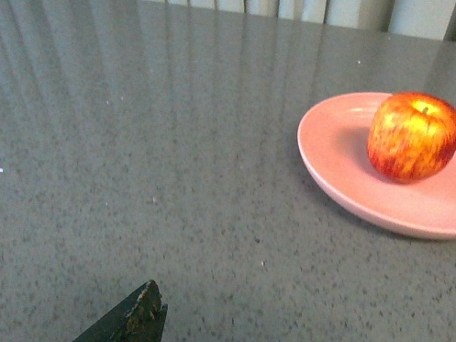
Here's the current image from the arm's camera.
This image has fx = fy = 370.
If I push the apple from its right side, will it move toward the centre or away from the centre of the photo?
toward the centre
If the arm jogs its gripper a bit to the right in the camera image, does that move it toward or away from the apple?
toward
